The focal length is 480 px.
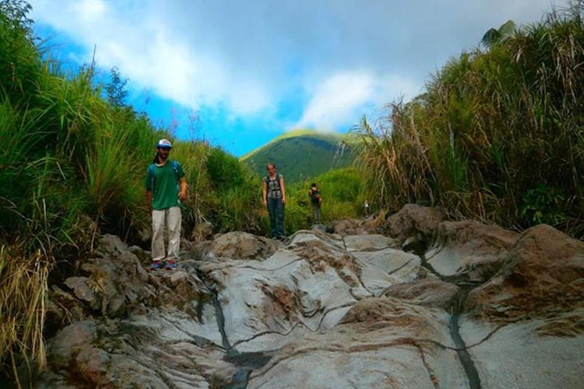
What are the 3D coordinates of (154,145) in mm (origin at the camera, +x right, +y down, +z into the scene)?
(-2051, -734, 7148)

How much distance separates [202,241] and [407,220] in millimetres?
3147

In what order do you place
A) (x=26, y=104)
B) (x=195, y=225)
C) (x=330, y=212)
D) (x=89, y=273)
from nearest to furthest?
(x=89, y=273)
(x=26, y=104)
(x=195, y=225)
(x=330, y=212)

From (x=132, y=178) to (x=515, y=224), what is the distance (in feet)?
14.7

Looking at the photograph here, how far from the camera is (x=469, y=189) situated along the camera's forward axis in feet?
19.6

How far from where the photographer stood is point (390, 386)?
2.56 m

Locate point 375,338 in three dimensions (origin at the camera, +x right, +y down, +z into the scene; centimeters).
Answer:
(54, 93, 311)

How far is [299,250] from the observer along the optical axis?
19.5ft

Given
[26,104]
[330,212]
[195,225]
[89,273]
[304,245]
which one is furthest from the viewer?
[330,212]

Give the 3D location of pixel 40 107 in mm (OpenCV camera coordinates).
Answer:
(-2338, -812, 4473)

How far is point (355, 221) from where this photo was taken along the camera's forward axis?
8.79 metres

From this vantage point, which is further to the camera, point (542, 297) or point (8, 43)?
point (8, 43)

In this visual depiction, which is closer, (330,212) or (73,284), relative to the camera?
(73,284)

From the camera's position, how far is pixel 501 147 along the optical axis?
5711 mm

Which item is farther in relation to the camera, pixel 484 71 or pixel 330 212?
pixel 330 212

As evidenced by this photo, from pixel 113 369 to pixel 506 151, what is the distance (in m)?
4.87

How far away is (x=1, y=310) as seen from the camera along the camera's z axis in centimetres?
265

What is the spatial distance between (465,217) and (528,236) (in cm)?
258

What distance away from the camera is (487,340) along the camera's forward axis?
2953mm

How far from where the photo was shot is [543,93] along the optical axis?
576 cm

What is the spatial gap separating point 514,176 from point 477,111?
127 cm

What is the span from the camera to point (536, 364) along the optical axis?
252 cm

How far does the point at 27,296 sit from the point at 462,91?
20.1 ft
